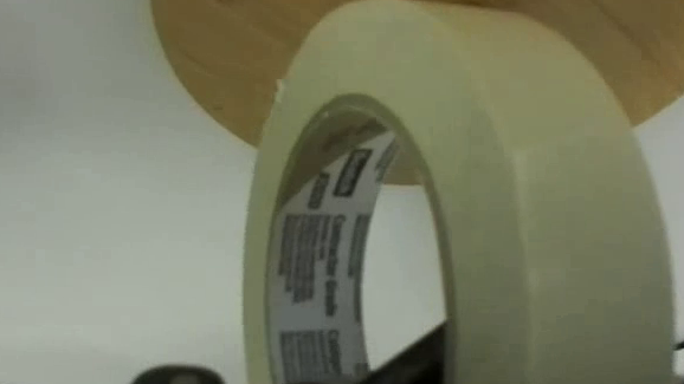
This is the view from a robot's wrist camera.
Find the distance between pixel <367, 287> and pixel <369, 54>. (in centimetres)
26.8

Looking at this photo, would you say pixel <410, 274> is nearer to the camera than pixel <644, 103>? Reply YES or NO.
NO

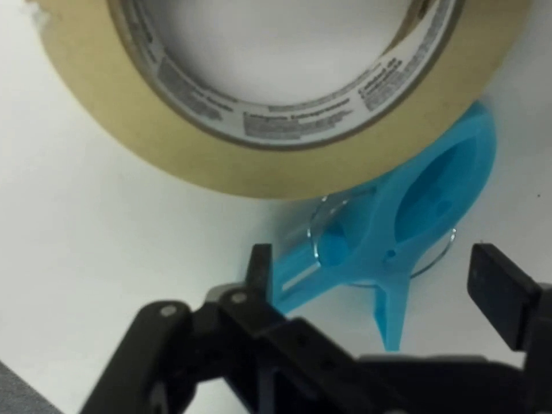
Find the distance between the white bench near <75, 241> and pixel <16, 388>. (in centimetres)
155.3

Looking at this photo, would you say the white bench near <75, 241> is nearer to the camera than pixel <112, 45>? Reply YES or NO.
NO

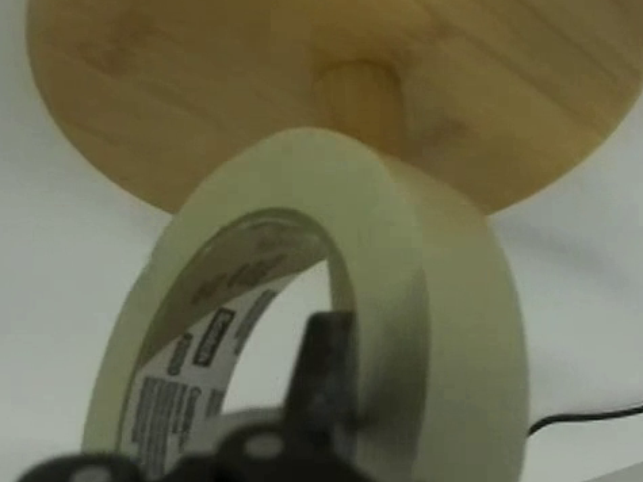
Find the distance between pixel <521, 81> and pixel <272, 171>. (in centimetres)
8.6

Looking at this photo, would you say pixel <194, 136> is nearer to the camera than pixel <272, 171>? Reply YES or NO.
NO

